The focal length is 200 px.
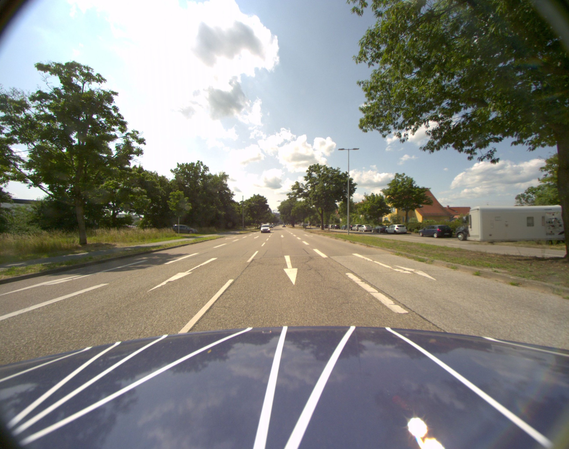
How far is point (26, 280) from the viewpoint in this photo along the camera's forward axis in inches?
261

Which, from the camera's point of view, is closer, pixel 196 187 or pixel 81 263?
pixel 81 263

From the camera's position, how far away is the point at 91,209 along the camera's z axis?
28424 mm

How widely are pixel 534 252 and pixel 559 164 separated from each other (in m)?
9.52

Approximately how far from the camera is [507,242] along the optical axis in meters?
14.7

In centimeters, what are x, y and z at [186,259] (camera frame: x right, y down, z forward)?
(-518, 174, 1048)

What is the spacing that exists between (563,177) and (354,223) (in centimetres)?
5078

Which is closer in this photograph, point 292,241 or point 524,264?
point 524,264

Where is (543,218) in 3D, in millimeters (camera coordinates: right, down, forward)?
(17746, -544, 13752)

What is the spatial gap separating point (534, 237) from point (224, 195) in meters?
59.0

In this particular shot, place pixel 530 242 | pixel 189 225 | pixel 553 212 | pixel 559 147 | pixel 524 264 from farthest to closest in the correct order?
1. pixel 189 225
2. pixel 530 242
3. pixel 553 212
4. pixel 524 264
5. pixel 559 147

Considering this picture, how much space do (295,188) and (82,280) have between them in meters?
31.4

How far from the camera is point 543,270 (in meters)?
5.73

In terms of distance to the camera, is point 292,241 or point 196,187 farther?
point 196,187

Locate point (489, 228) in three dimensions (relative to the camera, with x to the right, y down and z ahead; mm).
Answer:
(17132, 135, 16815)

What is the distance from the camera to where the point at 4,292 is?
5696mm

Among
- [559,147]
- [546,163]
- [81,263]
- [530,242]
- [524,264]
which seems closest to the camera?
[559,147]

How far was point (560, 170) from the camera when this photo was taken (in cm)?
569

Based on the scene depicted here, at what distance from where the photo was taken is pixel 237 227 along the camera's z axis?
7145 centimetres

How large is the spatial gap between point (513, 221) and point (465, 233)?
4116 mm

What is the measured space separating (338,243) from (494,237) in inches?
503

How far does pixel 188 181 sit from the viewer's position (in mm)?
40659

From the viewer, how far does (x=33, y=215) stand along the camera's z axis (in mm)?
23250
